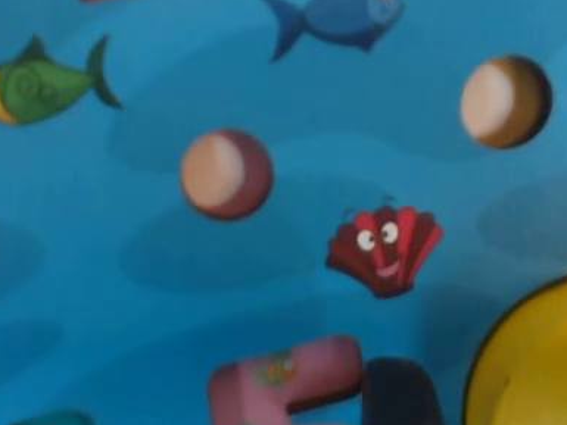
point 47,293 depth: 122 mm.
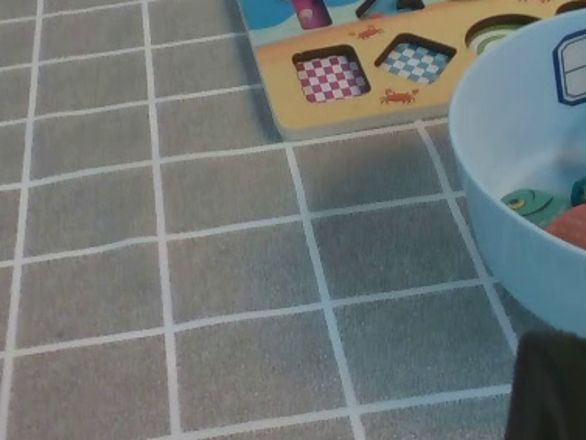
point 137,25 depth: 420 mm.
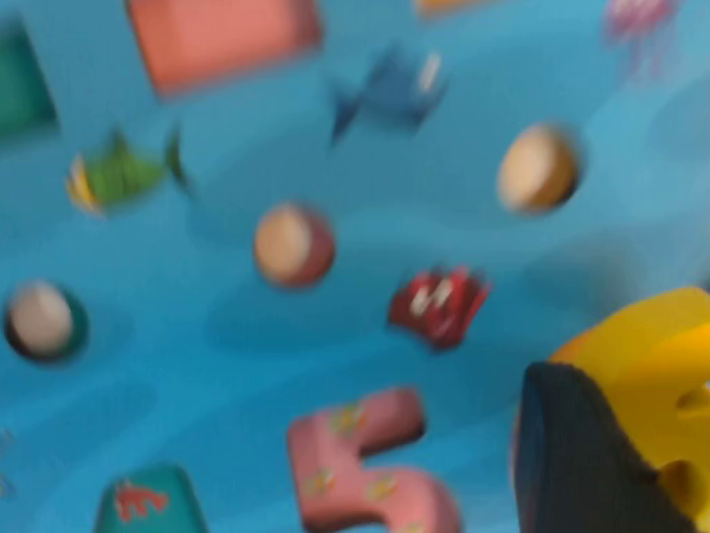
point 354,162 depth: 126 mm.
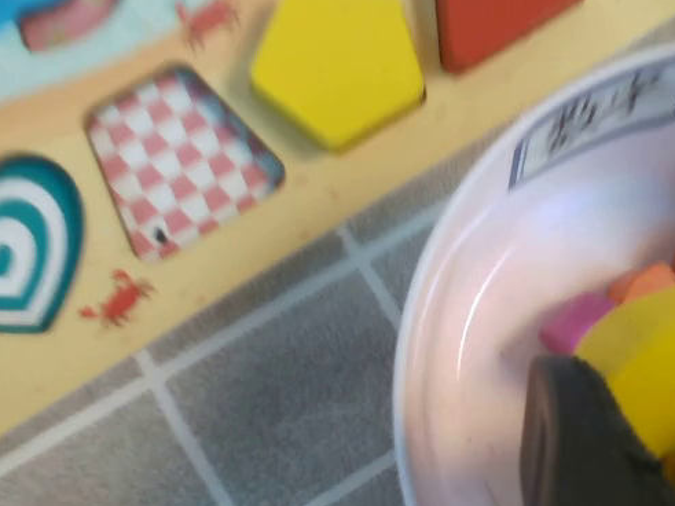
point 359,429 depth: 170 mm.
